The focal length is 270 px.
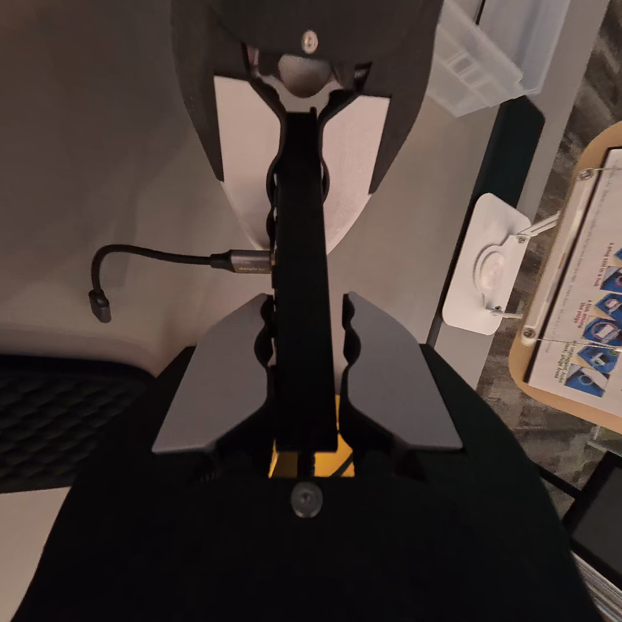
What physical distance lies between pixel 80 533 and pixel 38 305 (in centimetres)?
28.3

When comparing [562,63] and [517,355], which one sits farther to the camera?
[562,63]

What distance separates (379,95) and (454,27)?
26.0 cm

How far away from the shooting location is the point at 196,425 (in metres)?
0.067

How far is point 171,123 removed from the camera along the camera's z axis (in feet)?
0.837

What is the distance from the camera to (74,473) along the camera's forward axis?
0.261m

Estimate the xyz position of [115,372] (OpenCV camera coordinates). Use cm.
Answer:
(-19.2, 6.1, 26.3)

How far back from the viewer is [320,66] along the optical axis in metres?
0.117

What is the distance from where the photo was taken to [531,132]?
1.504 ft

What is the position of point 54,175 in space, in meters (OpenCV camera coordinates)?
(-0.218, -0.115, 0.229)

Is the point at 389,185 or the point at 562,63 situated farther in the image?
the point at 562,63

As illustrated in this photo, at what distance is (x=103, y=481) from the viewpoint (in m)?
0.056

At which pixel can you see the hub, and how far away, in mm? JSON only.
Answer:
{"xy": [302, 303], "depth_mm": 105}

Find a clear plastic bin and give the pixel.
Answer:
(475, 68)

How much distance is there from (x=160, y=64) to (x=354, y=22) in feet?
0.815

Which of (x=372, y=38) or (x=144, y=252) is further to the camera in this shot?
(x=144, y=252)

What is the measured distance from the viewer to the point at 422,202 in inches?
15.51

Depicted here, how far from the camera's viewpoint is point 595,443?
2.756m

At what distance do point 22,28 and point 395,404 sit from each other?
367 mm

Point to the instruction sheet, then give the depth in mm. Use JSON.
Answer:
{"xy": [586, 303], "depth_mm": 303}
